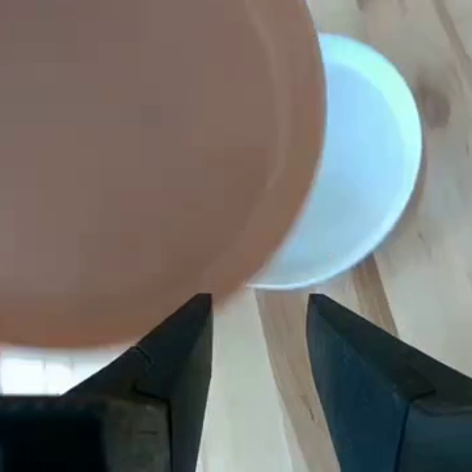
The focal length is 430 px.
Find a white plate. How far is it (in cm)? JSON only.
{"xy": [365, 181], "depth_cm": 28.9}
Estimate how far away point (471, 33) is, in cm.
27.7
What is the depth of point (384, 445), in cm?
6.7
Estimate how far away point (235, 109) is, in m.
0.172
